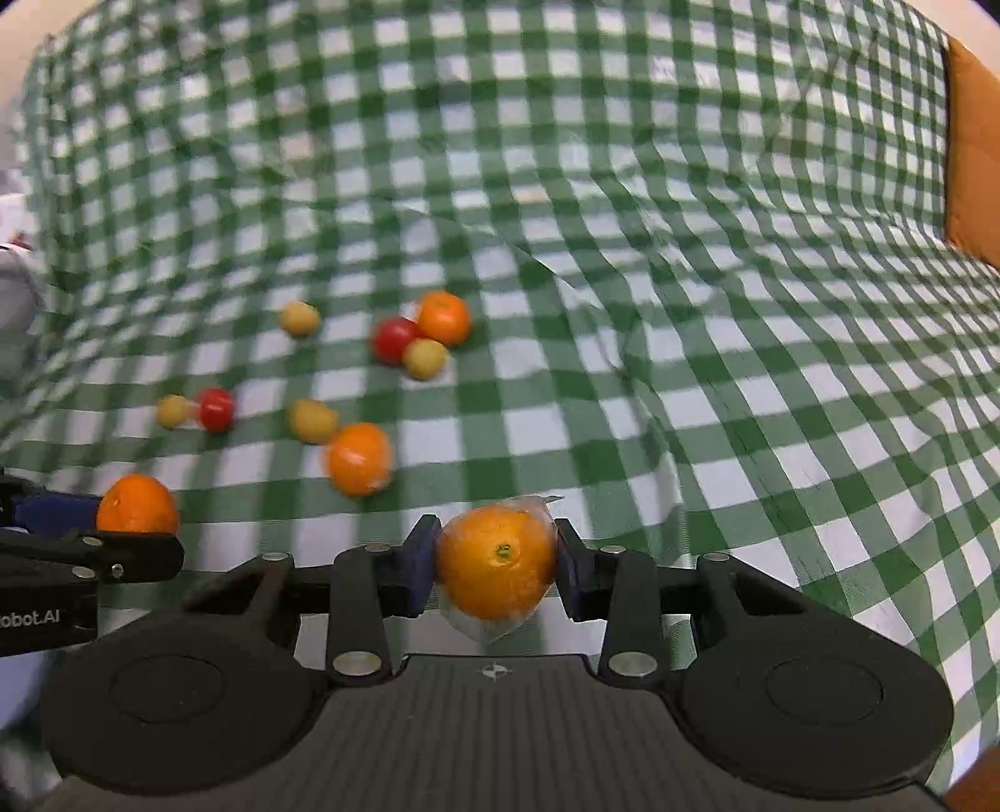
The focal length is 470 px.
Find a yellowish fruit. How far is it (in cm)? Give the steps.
Pixel: (425, 356)
Opposite edges: (409, 373), (439, 343)
Size in pixels = sqrt((439 - 409)^2 + (373 - 343)^2) = 42 px
True size: about 2.7 cm
Distance = focal length * true size / size in pixels = 470 * 2.7 / 42 = 30.2 cm
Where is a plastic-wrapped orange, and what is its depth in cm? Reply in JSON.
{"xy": [498, 551], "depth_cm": 10.8}
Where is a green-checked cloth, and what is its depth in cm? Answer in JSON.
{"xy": [682, 212], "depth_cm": 42.8}
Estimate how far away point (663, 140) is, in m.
0.45
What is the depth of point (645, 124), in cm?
44.2
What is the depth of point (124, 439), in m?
0.27
